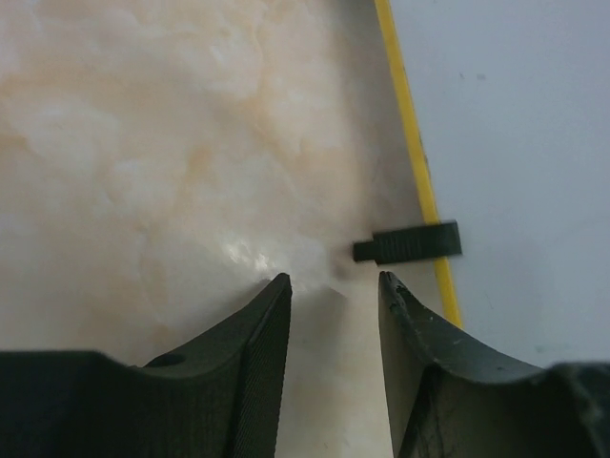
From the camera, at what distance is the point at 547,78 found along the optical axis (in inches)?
5.48

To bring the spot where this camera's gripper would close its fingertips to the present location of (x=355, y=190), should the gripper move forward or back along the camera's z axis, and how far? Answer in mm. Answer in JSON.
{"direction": "forward", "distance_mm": 27}

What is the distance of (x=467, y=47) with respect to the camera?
15.1 centimetres

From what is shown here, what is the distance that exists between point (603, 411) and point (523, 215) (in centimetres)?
12.4

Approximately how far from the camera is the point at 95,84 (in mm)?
142

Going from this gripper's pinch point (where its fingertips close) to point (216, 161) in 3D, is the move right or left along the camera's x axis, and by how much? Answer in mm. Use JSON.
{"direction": "left", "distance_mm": 43}

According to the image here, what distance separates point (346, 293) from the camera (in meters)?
0.163

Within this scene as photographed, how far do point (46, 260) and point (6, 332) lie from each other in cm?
2.1

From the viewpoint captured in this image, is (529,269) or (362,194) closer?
(529,269)

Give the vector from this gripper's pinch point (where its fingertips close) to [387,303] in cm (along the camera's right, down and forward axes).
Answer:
(1.2, 0.1, -3.6)

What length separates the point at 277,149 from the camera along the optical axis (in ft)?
0.540

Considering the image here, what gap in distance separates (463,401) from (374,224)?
13.0 cm

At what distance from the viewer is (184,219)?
14.4 centimetres

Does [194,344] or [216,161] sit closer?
[194,344]

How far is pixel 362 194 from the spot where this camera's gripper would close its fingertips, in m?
0.046

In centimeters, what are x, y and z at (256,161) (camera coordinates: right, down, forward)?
(-1.8, -2.6, 16.0)

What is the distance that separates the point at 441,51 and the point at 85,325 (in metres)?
0.156

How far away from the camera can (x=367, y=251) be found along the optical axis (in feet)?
0.532

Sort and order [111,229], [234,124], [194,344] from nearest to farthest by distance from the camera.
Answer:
1. [194,344]
2. [111,229]
3. [234,124]

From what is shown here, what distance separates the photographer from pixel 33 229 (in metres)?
0.126

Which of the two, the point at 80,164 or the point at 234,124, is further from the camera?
the point at 234,124

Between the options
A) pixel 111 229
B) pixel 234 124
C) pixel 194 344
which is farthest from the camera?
pixel 234 124

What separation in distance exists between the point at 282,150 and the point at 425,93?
6.1 cm

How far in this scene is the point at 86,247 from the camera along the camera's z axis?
13.0cm

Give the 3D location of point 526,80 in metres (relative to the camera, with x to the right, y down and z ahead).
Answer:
(0.079, -0.053, 0.141)

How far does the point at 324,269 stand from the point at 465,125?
0.076 metres

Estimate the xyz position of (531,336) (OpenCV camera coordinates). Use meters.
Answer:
(0.078, 0.037, 0.137)
